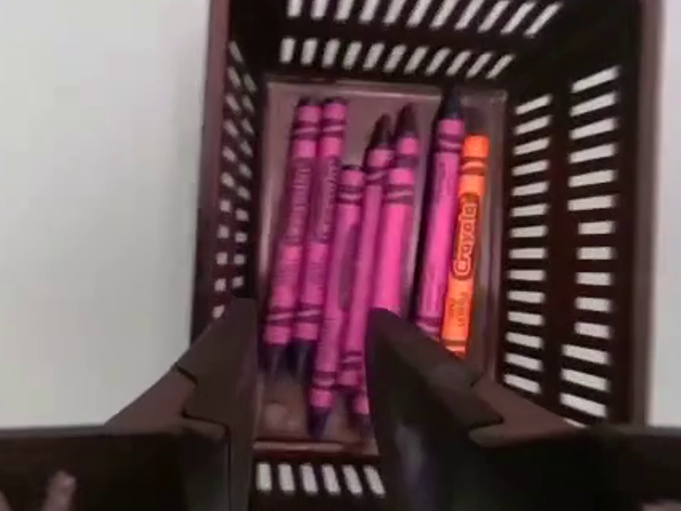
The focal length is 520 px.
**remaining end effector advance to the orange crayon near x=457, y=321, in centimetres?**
Close to 5.1 cm.

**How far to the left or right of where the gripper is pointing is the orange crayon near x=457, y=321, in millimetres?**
50 mm right or so.

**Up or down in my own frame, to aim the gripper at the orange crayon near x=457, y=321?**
In the tool frame, pointing straight at the orange crayon near x=457, y=321 requires the gripper to move down.

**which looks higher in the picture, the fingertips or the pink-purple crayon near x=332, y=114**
The pink-purple crayon near x=332, y=114 is higher in the picture.

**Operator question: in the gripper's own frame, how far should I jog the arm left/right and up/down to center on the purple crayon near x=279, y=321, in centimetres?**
It's 0.7 cm left and 2.5 cm down in the gripper's frame.

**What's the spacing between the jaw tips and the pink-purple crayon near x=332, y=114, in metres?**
Distance is 0.084 m.

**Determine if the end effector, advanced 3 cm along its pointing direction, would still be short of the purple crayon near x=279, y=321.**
Yep.

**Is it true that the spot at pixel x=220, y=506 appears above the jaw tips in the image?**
Nope.

